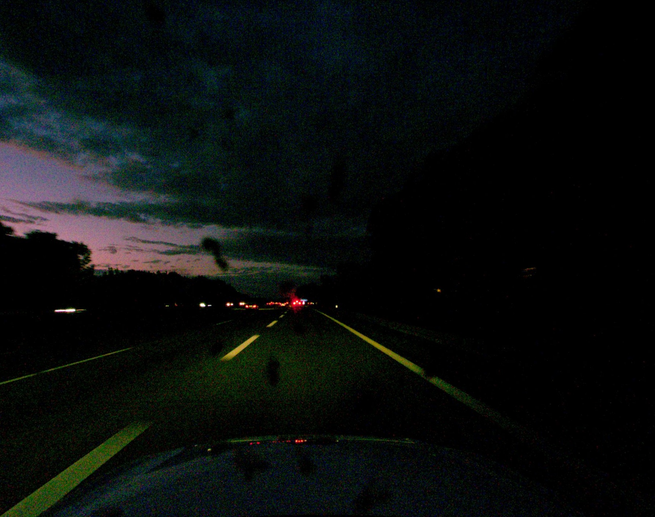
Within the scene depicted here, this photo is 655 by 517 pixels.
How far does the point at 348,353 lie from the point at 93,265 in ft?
264

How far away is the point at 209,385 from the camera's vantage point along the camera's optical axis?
6132 millimetres

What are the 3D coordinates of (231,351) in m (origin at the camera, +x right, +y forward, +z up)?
(-2.98, 10.54, -2.84)

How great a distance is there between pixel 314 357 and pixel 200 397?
174 inches

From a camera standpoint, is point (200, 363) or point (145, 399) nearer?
point (145, 399)

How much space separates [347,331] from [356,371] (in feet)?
33.1

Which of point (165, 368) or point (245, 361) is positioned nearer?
point (165, 368)

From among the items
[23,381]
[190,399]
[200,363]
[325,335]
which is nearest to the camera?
[190,399]

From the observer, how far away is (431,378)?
6.73 meters

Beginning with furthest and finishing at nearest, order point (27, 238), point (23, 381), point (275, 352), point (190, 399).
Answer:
1. point (27, 238)
2. point (275, 352)
3. point (23, 381)
4. point (190, 399)

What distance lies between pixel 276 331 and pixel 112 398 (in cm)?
1237

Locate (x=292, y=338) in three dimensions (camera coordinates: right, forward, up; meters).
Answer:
(-1.45, 14.04, -3.23)

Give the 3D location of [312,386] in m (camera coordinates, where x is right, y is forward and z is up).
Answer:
(-0.26, 6.06, -2.25)

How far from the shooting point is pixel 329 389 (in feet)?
19.3

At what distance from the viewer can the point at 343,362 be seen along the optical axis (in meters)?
8.55

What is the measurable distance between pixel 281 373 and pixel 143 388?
2.65 metres

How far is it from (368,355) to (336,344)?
265 cm

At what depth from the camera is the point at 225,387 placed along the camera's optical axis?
6.03m

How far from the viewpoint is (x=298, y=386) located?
19.9 feet

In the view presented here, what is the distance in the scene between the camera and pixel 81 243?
70.2 meters

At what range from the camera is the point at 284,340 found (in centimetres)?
1354

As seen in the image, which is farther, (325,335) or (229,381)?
(325,335)

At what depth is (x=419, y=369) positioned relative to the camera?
7582mm
